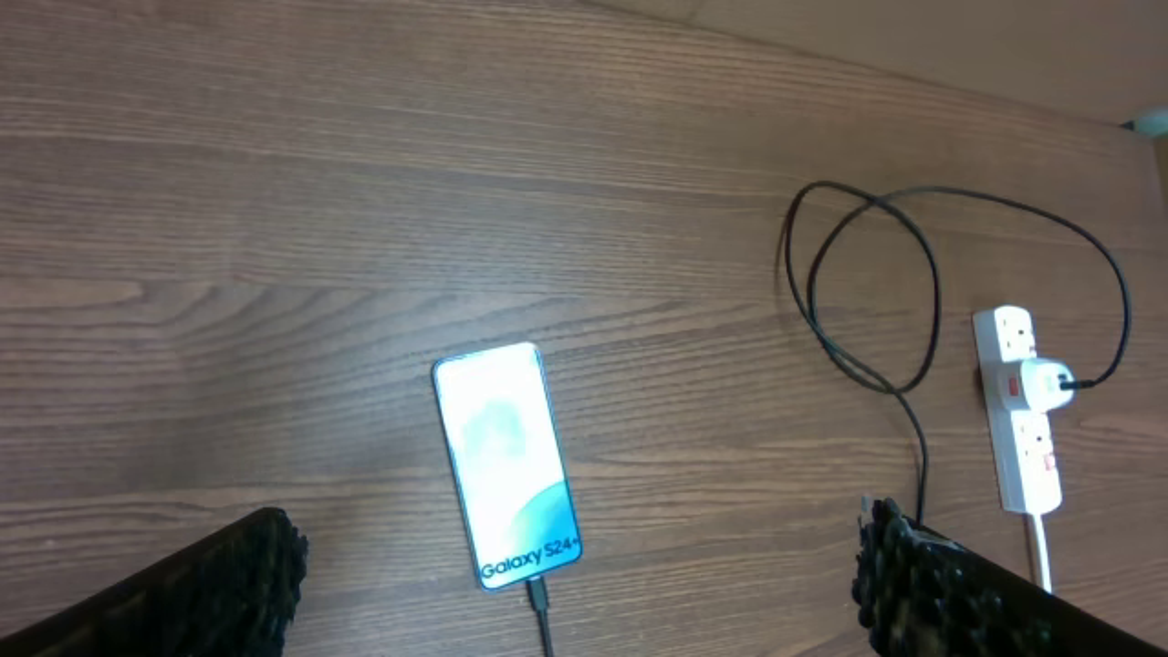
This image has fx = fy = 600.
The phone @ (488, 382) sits 41.2cm from the camera.
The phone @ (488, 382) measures 7.4cm across.
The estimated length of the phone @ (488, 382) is 15.8cm.
